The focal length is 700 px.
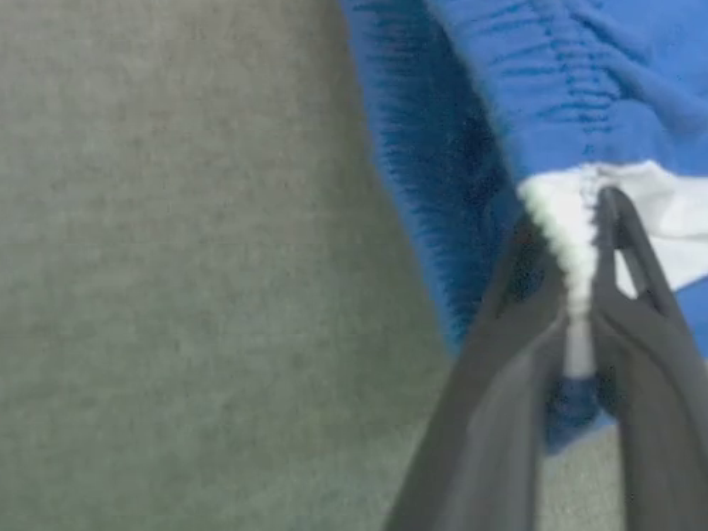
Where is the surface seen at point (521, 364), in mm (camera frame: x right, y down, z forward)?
(17, 10, 72)

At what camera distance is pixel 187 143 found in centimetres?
13.1

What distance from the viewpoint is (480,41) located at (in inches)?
4.20

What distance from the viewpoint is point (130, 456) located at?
4.80 inches

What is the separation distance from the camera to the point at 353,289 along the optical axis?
0.135m

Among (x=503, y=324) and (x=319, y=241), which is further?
(x=319, y=241)

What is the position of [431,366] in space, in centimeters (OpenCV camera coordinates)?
(1.5, 1.9, 13.7)

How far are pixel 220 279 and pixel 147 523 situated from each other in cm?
3.8

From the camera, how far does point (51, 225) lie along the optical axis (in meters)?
0.124

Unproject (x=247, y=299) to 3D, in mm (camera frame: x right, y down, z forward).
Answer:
(-17, 5, 130)

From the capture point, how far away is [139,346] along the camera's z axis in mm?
124

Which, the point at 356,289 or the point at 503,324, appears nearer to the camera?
the point at 503,324

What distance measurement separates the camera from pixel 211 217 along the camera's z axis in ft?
0.427

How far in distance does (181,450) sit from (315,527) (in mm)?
25

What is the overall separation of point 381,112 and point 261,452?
0.063 meters

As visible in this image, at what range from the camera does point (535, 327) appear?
7.6 cm

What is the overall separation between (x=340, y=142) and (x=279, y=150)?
0.038 ft

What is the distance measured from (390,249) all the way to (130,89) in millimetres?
53

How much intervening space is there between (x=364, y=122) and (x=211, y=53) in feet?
0.100

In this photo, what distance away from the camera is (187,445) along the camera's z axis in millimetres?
125
